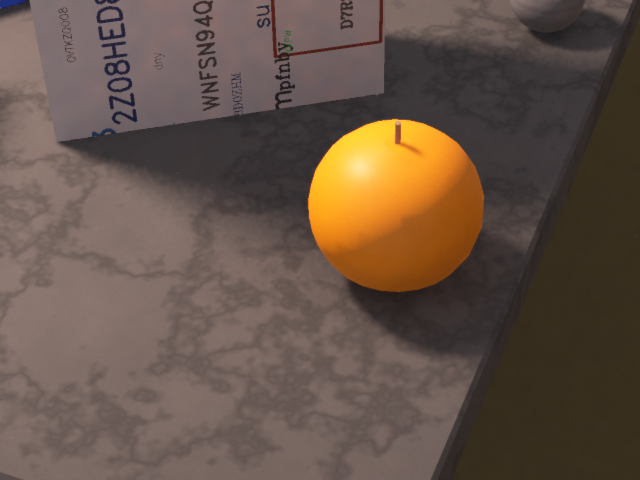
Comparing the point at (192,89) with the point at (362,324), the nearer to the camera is the point at (362,324).
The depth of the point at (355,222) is 55.0 cm.
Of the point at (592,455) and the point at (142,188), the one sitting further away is the point at (592,455).
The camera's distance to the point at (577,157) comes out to 68.1 cm.
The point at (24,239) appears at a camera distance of 62.0 cm.
